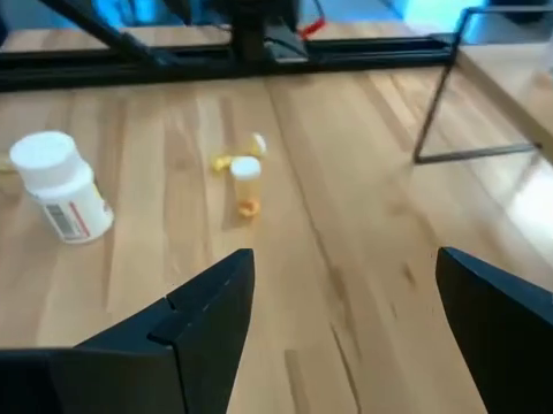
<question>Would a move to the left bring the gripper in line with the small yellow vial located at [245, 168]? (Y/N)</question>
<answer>Y.</answer>
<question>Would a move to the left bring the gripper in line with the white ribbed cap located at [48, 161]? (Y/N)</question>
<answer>Y.</answer>
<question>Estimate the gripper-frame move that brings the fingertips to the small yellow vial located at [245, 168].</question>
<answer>Left: 7.9 cm, down: 3.5 cm, forward: 23.5 cm.</answer>
